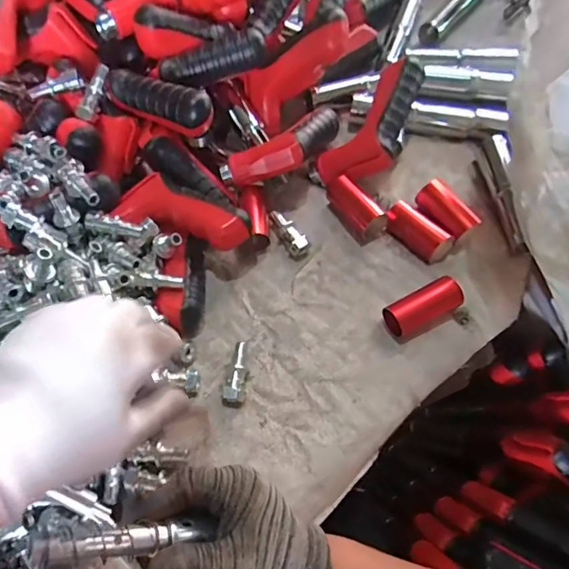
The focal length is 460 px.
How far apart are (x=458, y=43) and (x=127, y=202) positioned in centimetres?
46.8

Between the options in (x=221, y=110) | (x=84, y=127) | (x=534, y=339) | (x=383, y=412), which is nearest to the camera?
(x=383, y=412)

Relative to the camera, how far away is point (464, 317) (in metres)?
0.420

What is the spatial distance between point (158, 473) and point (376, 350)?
0.213 metres

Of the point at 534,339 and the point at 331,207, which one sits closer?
the point at 331,207

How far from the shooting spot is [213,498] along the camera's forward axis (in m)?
0.273

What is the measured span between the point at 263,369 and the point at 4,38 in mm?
383

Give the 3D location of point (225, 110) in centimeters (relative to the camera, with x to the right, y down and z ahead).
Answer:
(-6.6, -18.6, 51.6)

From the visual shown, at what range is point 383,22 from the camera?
0.610 m

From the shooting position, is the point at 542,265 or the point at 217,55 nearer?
the point at 542,265

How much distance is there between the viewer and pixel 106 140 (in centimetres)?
44.7

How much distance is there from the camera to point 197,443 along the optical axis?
364 millimetres

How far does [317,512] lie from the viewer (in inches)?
13.73

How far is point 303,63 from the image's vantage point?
47.9 centimetres

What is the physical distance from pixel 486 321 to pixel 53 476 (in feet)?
1.227

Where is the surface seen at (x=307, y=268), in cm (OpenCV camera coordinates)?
(2.0, -1.4, 45.1)

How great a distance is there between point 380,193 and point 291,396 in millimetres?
235

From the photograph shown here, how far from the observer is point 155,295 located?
0.404 m

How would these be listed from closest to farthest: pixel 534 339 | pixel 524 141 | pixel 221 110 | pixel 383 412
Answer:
pixel 524 141
pixel 383 412
pixel 221 110
pixel 534 339

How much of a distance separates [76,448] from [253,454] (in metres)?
0.186

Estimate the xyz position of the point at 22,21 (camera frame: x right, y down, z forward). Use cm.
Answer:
(-25.8, -25.6, 45.4)

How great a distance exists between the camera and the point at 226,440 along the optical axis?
36.6 cm
